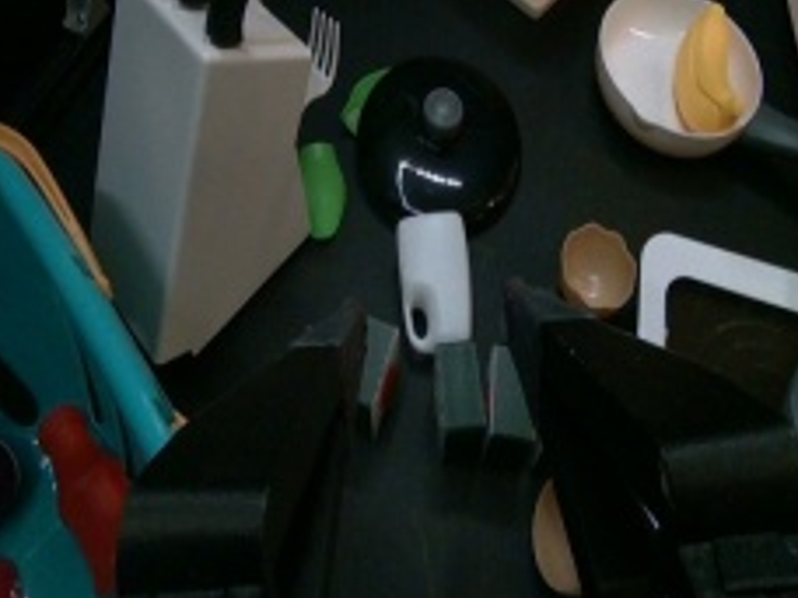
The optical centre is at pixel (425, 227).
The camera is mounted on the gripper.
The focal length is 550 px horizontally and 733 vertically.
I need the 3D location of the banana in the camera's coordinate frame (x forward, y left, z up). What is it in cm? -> (38.1, -19.6, 6.7)
